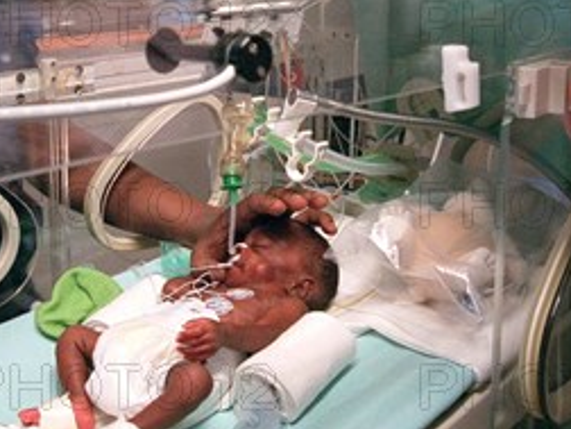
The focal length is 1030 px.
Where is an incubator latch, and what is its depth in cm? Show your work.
Pixel: (214, 53)
Edge pixels: (146, 48), (270, 57)
Size in the image = sqrt((270 - 146)^2 + (57 - 48)^2) = 124 px
Physical size ≈ 9.4 cm
Distance from the camera = focal length * physical size / size in the image = 1030 * 9.4 / 124 = 78.1 cm
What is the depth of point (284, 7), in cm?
82.3
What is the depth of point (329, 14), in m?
0.878
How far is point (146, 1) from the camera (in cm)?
78.1
